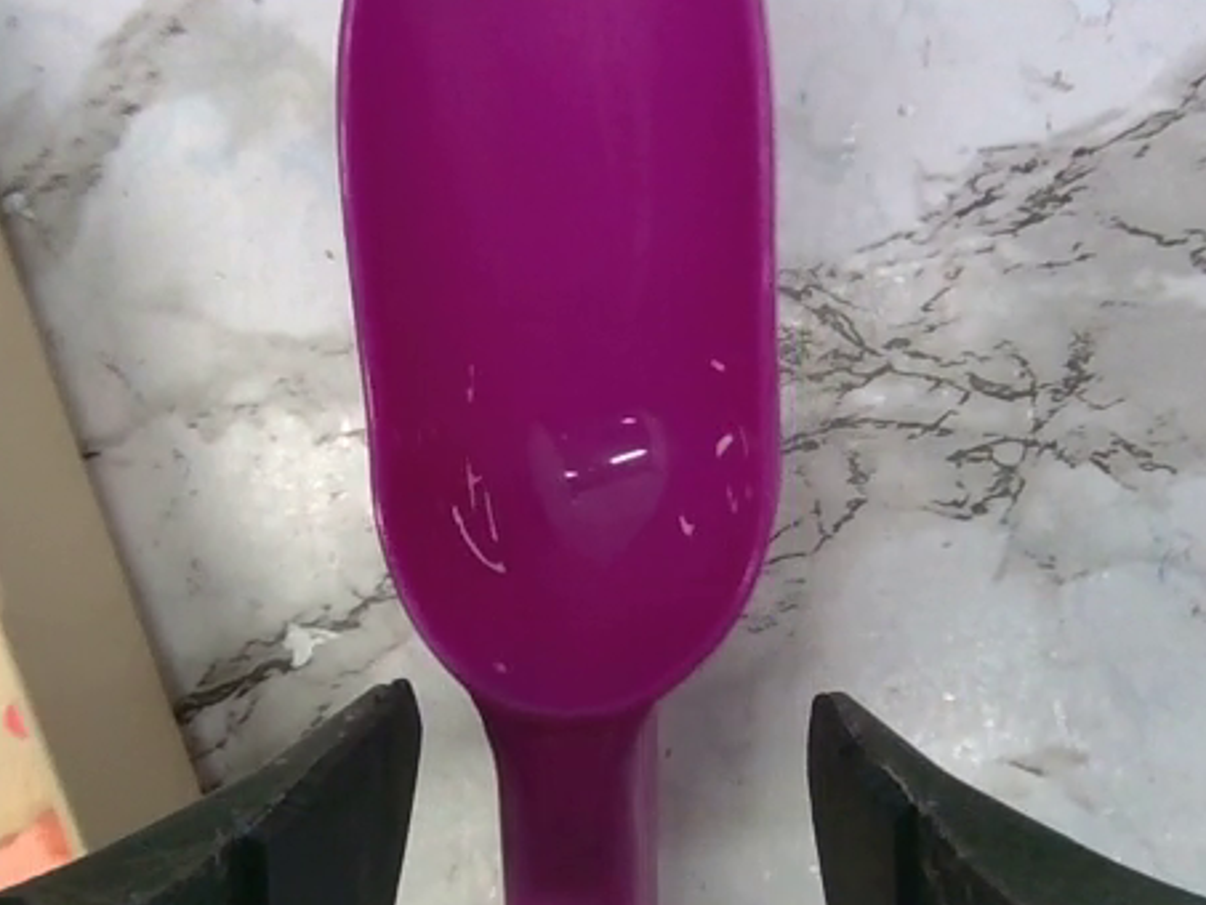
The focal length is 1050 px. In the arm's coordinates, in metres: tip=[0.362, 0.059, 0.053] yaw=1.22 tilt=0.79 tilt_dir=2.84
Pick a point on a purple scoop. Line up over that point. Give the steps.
Purple scoop: at (555, 99)
Going straight down, the gripper lands at: (608, 721)
Gap right in the picture ≈ -0.005 m
Gap up in the picture ≈ 0.084 m
Picture right, in the arm's axes = (cos(yaw), sin(yaw)) = (cos(1.22), sin(1.22)) = (0.344, 0.939)
Picture up, in the arm's axes = (-sin(yaw), cos(yaw)) = (-0.939, 0.344)
Move = gap right · picture right + gap up · picture up = -0.005 · (0.344, 0.939) + 0.084 · (-0.939, 0.344) = (-0.081, 0.024) m
Target = tip + move = (0.362, 0.059) + (-0.081, 0.024) = (0.281, 0.083) m
Length of the move = √((-0.081)² + 0.024²) = 0.084 m
Lined up already (within 0.02 m)? 0.084 ≥ 0.02, so no
